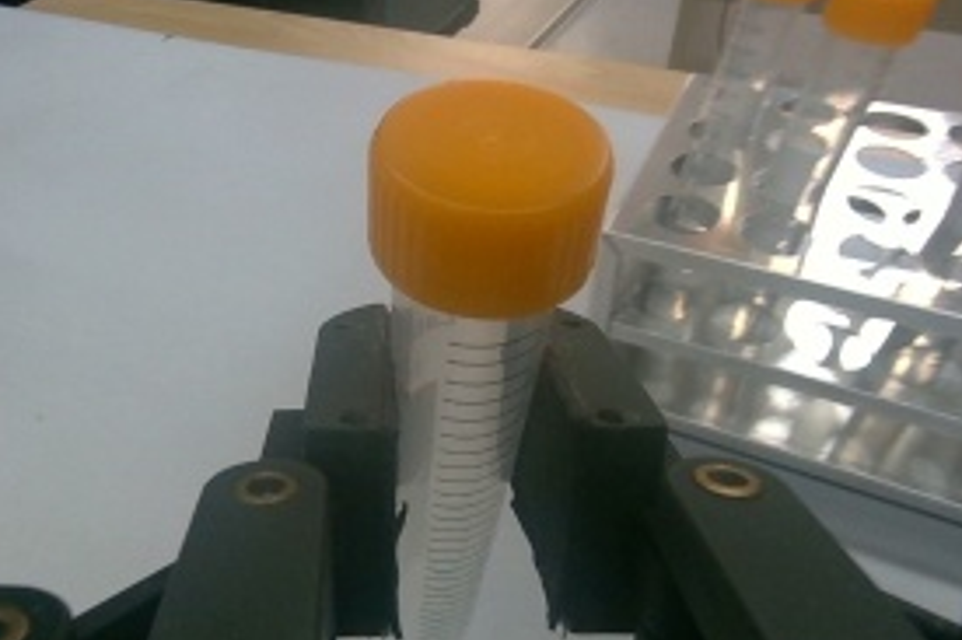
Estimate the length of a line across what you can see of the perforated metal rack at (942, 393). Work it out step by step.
Physical size ≈ 11.4 cm
Opposite edges: (858, 484), (917, 110)
Size in pixels = √((917 − 858)² + (484 − 110)²) = 379 px
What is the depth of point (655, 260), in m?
0.20
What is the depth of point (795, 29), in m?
0.20
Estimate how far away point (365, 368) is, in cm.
8.4
